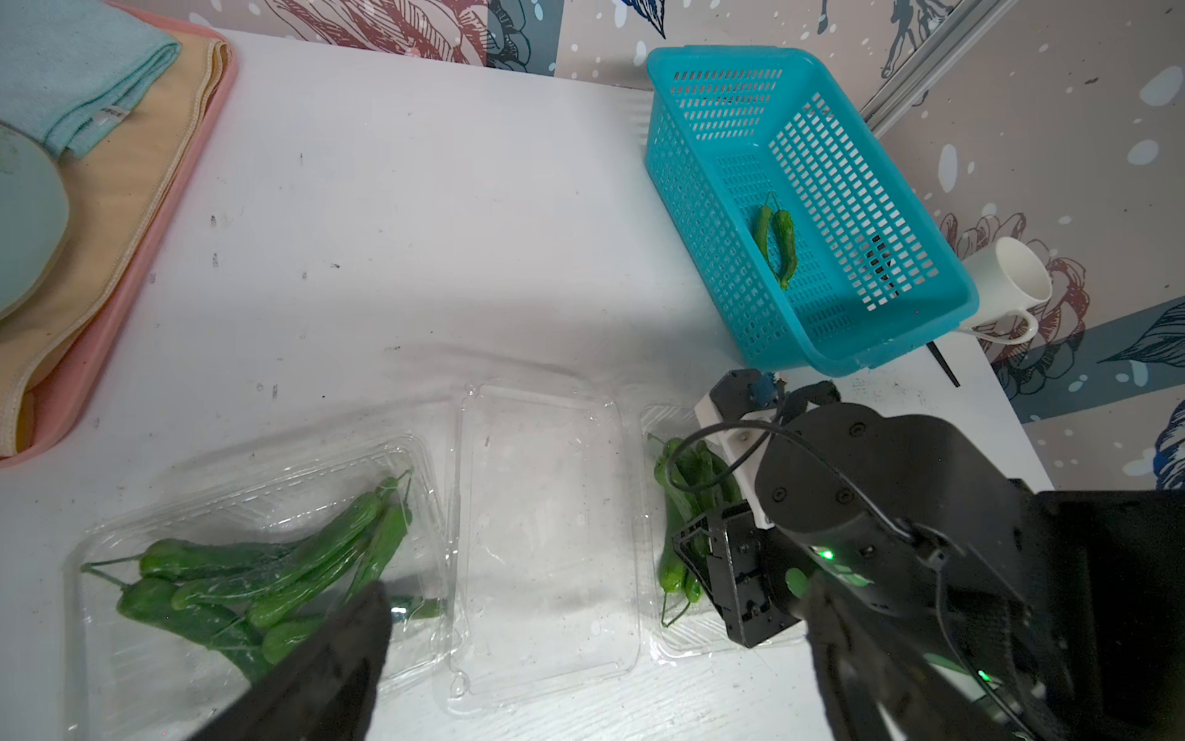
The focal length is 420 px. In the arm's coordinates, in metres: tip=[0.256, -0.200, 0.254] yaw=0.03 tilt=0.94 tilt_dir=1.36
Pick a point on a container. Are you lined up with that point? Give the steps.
Container: pixel (150, 685)
Where the gripper would land if lowered vertically: (489, 577)
Gap right in the picture ≈ -0.186 m
Gap up in the picture ≈ -0.051 m
Picture right, in the arm's axes = (cos(yaw), sin(yaw)) = (cos(0.03), sin(0.03)) = (1.000, 0.030)
Picture up, in the arm's axes = (-sin(yaw), cos(yaw)) = (-0.030, 1.000)
Move = gap right × picture right + gap up × picture up = -0.186 × (1.000, 0.030) + (-0.051) × (-0.030, 1.000) = (-0.184, -0.057) m
Target = tip + move = (0.256, -0.200) + (-0.184, -0.057) = (0.072, -0.257) m
Distance to move = √((-0.184)² + (-0.057)²) = 0.193 m
Lined up (within 0.02 m)? 0.193 ≥ 0.02, so no
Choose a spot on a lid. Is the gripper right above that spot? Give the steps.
Lid: pixel (545, 608)
Where the gripper would land if lowered vertically: (489, 577)
Gap right in the picture ≈ 0.041 m
Gap up in the picture ≈ -0.020 m
Picture right, in the arm's axes = (cos(yaw), sin(yaw)) = (cos(0.03), sin(0.03)) = (1.000, 0.030)
Picture up, in the arm's axes = (-sin(yaw), cos(yaw)) = (-0.030, 1.000)
Move = gap right × picture right + gap up × picture up = 0.041 × (1.000, 0.030) + (-0.020) × (-0.030, 1.000) = (0.042, -0.019) m
Target = tip + move = (0.256, -0.200) + (0.042, -0.019) = (0.298, -0.219) m
Distance to move = √(0.042² + (-0.019)²) = 0.046 m
Lined up (within 0.02 m)? 0.046 ≥ 0.02, so no
